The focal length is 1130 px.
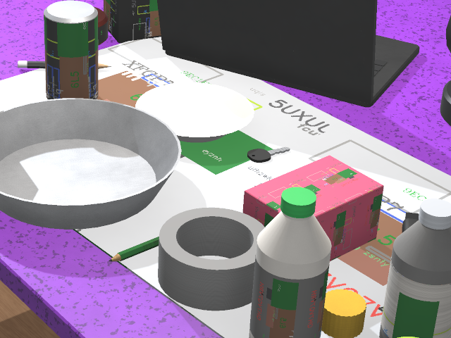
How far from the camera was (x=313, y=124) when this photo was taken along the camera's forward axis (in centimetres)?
142.3

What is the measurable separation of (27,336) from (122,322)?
1440 mm

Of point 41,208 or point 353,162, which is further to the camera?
point 353,162

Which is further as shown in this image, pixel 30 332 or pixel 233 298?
pixel 30 332

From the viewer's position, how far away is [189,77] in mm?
1521

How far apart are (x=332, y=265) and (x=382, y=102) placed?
1.295 feet

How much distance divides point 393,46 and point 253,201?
0.561 metres

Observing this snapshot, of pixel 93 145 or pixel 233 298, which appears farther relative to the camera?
pixel 93 145

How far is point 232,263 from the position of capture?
1.071 m

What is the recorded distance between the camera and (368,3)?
136.2 cm

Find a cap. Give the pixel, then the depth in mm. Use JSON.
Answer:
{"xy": [343, 314], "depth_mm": 1046}

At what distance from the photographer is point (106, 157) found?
4.321ft

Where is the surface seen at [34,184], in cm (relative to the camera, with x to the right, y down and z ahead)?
(-21.2, 1.8, 125.6)

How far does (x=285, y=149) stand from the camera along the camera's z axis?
135.8cm

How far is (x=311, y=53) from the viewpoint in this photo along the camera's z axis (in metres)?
1.455

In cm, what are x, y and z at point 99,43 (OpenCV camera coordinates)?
(-17.8, -17.7, 159.3)

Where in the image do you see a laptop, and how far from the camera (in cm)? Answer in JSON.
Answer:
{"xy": [289, 44], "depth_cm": 146.1}

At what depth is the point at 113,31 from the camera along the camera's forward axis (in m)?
1.620

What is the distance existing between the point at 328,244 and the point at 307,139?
416mm
